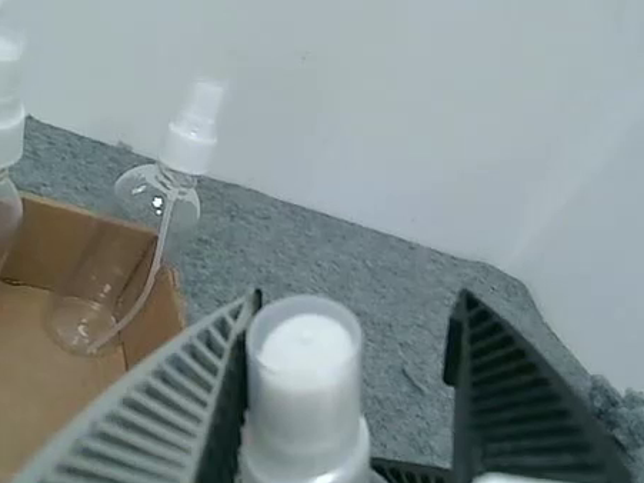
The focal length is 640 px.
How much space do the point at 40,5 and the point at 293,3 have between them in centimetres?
20.8

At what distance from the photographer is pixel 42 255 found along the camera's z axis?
1.324 feet

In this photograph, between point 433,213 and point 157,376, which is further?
point 433,213

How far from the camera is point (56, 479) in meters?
0.08

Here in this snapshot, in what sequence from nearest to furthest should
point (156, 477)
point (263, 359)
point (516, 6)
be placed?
point (156, 477)
point (263, 359)
point (516, 6)

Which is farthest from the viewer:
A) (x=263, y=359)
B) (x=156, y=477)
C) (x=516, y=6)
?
(x=516, y=6)

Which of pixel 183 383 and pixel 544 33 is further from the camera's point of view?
pixel 544 33

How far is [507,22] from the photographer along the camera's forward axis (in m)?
0.65

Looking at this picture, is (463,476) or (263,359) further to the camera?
(263,359)

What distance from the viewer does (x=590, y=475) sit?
0.261 ft

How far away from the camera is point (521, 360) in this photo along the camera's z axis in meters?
0.10

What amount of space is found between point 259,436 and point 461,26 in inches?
23.46

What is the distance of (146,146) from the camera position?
0.61 m

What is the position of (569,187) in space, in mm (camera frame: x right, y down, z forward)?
(325, -71, 840)

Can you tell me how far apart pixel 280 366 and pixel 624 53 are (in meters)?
0.75

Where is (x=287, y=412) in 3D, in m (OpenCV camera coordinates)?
(-0.006, 0.031, 0.118)

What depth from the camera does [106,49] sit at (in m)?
0.54

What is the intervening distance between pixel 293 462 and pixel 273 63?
1.719 ft

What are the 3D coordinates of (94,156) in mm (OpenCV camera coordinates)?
(-200, -75, 570)

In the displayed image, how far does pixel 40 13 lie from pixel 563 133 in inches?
23.12

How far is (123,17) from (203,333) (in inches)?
19.20

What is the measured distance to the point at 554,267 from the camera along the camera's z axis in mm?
854

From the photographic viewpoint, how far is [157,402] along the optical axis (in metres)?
0.09
